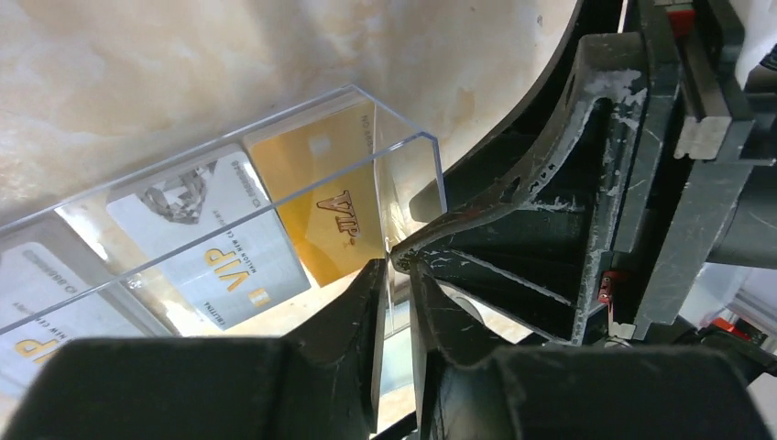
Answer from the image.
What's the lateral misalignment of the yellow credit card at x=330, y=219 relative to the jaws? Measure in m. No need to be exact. Left 0.03 m
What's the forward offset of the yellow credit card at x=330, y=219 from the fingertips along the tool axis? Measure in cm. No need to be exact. About 4 cm
